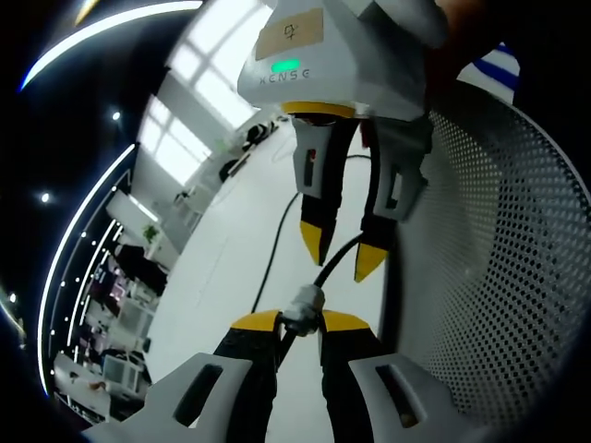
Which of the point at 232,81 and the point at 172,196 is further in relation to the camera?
the point at 172,196

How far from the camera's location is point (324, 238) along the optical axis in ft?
0.515

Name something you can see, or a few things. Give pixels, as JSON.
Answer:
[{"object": "cable gland", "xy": [302, 305]}]

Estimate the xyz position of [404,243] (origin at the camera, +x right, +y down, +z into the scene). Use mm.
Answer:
(167, 34, 273)

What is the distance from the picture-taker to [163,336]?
59.8 cm

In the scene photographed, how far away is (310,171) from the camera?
0.445 feet

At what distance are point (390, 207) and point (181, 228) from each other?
5.063ft

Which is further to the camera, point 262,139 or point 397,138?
point 262,139

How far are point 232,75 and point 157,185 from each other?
358.1 cm

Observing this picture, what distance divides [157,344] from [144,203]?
5.289m

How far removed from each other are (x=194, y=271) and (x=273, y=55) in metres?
0.877

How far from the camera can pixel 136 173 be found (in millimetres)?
3837

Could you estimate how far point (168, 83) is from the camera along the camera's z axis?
2041 mm

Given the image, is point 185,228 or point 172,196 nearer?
point 185,228

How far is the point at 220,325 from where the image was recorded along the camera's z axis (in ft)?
1.393

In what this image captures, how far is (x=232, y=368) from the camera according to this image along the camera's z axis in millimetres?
48

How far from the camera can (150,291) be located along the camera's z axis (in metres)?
2.281

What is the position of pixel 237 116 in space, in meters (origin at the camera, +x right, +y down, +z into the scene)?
(-0.864, -1.517, 2.433)
